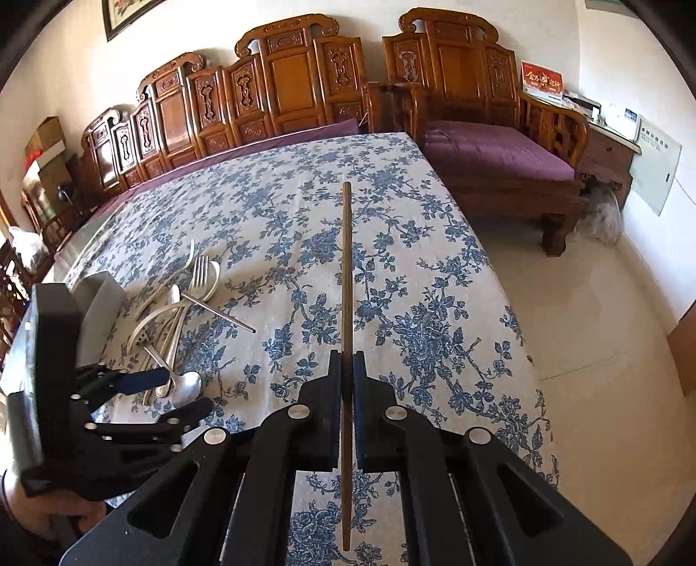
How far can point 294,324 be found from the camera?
0.259m

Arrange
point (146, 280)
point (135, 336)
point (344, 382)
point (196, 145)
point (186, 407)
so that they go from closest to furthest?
point (344, 382)
point (186, 407)
point (135, 336)
point (146, 280)
point (196, 145)

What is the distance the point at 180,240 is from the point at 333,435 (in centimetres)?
46.5

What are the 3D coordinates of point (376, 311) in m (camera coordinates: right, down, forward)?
(0.028, 0.017, 0.257)

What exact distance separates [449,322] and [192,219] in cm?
48.3

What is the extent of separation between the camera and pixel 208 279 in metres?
0.322

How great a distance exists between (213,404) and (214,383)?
2.2 centimetres

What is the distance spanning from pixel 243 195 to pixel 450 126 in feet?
2.936

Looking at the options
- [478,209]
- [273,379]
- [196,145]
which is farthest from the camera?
[196,145]

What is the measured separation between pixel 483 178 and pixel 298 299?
0.748 m

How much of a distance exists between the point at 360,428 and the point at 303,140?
1162mm

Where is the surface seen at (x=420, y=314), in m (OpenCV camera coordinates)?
(0.071, 0.020, 0.248)

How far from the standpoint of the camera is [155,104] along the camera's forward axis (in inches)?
37.74

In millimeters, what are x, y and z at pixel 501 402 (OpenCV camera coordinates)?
(127, 89, 180)

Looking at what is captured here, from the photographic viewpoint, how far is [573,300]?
79.8cm

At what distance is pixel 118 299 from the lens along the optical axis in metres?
0.312

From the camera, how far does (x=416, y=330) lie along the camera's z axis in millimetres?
238

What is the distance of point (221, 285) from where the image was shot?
1.020 ft

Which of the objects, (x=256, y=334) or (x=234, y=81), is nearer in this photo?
(x=256, y=334)

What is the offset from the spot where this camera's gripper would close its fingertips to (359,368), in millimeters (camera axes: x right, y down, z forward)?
(4, -6, -23)

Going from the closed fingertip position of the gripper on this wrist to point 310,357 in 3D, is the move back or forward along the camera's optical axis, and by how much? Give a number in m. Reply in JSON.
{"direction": "forward", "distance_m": 0.104}

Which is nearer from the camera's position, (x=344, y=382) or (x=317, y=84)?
(x=344, y=382)

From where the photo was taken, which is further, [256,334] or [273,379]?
[256,334]

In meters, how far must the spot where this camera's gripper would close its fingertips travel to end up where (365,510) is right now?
0.119

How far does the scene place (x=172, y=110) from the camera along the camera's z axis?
1.005 metres

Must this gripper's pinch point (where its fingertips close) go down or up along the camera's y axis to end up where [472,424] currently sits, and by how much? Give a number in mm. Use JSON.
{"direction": "down", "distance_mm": 65}

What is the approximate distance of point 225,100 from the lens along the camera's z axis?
1.010m
